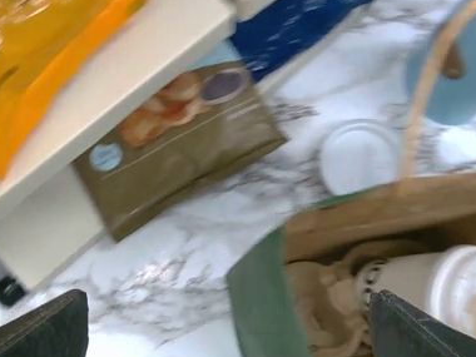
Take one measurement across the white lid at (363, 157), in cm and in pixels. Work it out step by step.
True size ~ 8.6 cm
Edges: (320, 157), (398, 157)
Size in the image = 398 - 320 = 78 px
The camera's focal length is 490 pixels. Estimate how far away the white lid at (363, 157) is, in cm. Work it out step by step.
Depth = focal length * true size / size in the image = 490 * 8.6 / 78 = 54.0 cm
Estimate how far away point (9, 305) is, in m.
0.448
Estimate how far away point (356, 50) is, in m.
0.564
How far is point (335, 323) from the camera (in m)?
0.471
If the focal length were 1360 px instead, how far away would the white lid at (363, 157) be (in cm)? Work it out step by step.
Depth = focal length * true size / size in the image = 1360 * 8.6 / 78 = 149.9 cm
